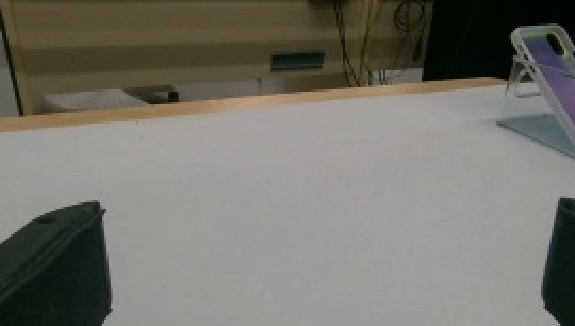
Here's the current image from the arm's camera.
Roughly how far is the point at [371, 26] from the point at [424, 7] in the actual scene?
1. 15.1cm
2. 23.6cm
2
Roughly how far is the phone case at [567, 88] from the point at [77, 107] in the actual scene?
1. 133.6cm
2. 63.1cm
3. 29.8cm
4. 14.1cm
1
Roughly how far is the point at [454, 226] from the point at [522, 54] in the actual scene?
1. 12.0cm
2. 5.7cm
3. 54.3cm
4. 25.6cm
4
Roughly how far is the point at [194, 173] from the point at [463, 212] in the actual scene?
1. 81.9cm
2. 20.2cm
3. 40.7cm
2
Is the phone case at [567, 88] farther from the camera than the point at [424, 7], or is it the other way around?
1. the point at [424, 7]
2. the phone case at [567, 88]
1
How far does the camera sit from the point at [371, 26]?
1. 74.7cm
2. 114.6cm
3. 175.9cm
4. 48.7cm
3
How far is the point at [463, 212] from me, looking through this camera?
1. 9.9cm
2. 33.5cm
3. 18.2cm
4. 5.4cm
2
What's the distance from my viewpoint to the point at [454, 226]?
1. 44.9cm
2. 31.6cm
2
